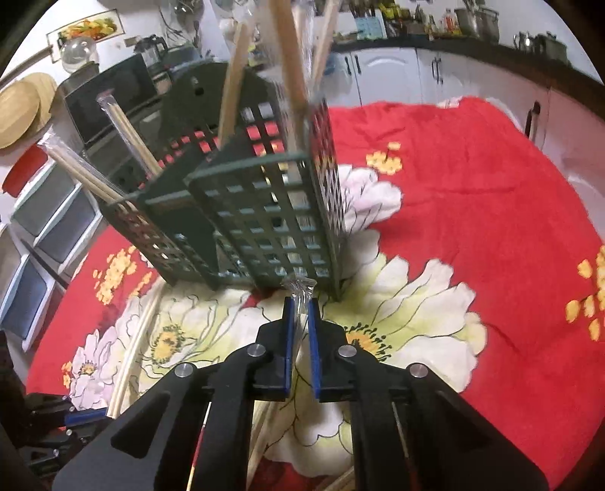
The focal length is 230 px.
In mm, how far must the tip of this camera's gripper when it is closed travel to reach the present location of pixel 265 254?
41

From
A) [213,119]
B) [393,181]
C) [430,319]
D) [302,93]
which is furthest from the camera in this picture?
[393,181]

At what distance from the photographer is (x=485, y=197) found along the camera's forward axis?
0.159m

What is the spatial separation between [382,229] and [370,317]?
74 millimetres

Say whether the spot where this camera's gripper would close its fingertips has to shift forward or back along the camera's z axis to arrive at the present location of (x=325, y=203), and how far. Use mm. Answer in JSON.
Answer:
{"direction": "back", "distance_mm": 24}

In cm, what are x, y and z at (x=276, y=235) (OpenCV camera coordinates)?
(-1.3, -0.7, 12.4)

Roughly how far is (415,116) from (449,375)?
35.7 cm

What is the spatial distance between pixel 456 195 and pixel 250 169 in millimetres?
182

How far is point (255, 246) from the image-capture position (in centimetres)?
13.5

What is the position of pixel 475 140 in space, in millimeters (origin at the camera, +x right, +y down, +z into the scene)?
(232, -143, 219)

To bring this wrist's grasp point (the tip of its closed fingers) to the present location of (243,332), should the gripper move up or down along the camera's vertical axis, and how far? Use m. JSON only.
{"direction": "down", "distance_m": 0.022}

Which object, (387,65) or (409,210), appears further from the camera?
(387,65)

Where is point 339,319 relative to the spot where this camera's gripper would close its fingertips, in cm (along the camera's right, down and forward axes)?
(2.3, 0.9, 1.1)

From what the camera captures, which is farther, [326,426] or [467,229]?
[467,229]

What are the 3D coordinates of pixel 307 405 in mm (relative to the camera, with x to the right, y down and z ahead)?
(4, 89, 110)

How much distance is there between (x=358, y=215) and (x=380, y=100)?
144.8cm

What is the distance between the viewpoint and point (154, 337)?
6.52 inches

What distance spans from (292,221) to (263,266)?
51mm

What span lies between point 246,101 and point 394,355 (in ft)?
0.603

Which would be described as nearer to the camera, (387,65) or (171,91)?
(171,91)

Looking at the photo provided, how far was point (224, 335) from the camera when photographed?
5.95 inches

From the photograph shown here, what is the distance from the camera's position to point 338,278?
0.472ft

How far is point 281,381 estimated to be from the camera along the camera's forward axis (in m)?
0.067

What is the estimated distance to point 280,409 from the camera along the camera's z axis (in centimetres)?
11.1

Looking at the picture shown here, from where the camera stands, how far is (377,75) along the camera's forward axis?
1.078m

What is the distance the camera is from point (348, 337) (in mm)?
131

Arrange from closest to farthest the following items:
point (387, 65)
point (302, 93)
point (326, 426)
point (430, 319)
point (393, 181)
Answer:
point (302, 93), point (326, 426), point (430, 319), point (393, 181), point (387, 65)
